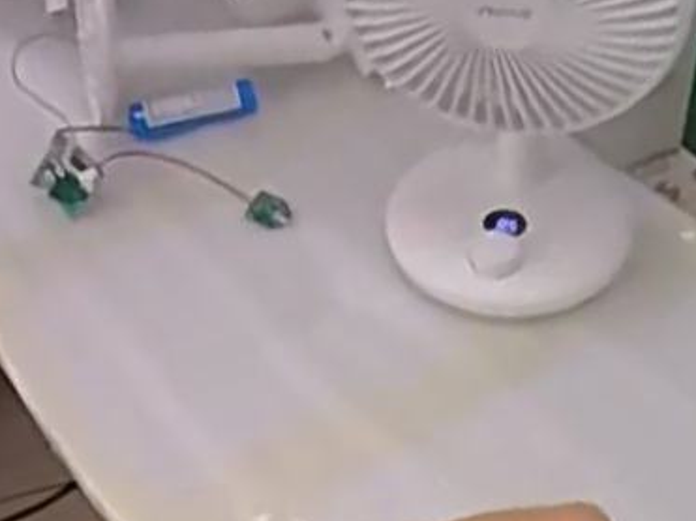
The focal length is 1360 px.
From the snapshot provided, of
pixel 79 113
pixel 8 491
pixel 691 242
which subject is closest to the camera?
pixel 691 242

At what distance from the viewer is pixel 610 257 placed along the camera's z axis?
61.8 cm

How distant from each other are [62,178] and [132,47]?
7.9 cm

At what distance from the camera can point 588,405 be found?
590 millimetres

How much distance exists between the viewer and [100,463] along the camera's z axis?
22.78 inches

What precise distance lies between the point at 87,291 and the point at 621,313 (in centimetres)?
25.1

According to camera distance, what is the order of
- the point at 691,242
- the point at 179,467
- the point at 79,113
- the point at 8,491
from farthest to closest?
the point at 8,491 → the point at 79,113 → the point at 691,242 → the point at 179,467

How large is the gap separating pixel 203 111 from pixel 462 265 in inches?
7.57

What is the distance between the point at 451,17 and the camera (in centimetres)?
51.4

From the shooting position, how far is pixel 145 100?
71.0 centimetres

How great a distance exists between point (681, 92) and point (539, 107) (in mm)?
150

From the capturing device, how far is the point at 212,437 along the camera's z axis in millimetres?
586

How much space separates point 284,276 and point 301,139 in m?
0.10

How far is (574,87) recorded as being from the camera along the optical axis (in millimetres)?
527

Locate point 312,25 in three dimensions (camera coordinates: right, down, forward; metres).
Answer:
(-0.019, -0.125, 0.725)

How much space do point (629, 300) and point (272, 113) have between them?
8.61 inches

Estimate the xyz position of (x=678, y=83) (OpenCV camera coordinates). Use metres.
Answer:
(0.157, -0.084, 0.655)

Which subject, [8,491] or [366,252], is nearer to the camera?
[366,252]

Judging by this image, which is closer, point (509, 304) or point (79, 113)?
point (509, 304)

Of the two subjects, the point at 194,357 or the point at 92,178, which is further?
the point at 92,178

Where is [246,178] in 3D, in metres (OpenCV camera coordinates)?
(-0.051, -0.041, 0.690)

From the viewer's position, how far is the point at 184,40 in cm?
72.0

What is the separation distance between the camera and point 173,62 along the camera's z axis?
2.343 ft
